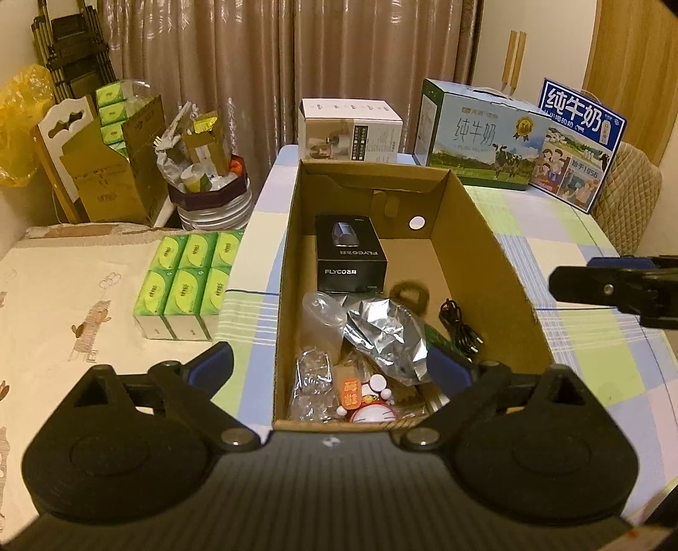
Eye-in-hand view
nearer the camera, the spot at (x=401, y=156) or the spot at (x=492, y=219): spot at (x=492, y=219)
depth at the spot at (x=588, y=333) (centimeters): 36.6
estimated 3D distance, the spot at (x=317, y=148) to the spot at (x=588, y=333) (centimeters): 56.9
